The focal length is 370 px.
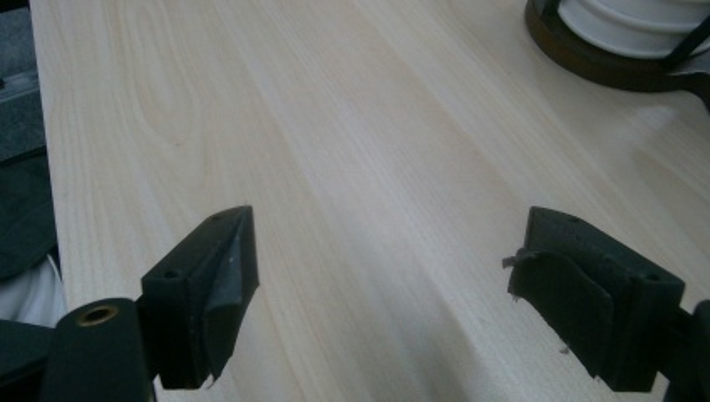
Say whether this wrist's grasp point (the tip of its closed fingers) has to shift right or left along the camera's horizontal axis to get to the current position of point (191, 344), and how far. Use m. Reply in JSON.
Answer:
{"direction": "left", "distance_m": 0.038}

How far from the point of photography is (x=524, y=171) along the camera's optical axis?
0.17 meters

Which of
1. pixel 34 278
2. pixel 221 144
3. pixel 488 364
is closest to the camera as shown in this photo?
pixel 488 364

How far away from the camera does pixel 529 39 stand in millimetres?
213

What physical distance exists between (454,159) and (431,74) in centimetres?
5.8

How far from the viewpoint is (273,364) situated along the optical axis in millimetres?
133

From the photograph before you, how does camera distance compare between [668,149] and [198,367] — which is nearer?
[198,367]

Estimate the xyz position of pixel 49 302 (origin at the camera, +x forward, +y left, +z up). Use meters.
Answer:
(0.238, 0.201, -0.067)

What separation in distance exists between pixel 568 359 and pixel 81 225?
0.679 ft

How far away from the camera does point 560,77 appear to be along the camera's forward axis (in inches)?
7.81

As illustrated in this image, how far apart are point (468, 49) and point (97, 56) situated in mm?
218

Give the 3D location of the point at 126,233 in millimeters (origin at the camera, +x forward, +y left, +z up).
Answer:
(159, 100, -14)

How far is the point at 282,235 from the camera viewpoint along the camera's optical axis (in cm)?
15.7

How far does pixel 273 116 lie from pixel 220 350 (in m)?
0.14

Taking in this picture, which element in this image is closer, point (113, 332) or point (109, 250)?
point (113, 332)

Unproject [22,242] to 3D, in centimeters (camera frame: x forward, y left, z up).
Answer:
(25.1, 23.1, -2.9)

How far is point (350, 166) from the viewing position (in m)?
0.17

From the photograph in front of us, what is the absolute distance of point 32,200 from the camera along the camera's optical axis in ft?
0.91

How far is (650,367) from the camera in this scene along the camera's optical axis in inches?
2.63

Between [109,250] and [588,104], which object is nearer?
[109,250]

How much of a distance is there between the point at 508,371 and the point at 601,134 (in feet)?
0.41

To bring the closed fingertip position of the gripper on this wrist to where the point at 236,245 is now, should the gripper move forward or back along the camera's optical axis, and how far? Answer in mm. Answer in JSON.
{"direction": "back", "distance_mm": 29}

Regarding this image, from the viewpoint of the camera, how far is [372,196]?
0.17 m

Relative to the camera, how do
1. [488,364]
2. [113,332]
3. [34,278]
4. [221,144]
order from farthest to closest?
[34,278] → [221,144] → [488,364] → [113,332]

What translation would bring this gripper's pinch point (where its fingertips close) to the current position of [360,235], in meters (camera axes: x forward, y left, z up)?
(0.044, 0.006, -0.008)

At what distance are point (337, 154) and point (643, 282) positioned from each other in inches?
5.24

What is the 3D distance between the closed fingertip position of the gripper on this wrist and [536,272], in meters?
0.04
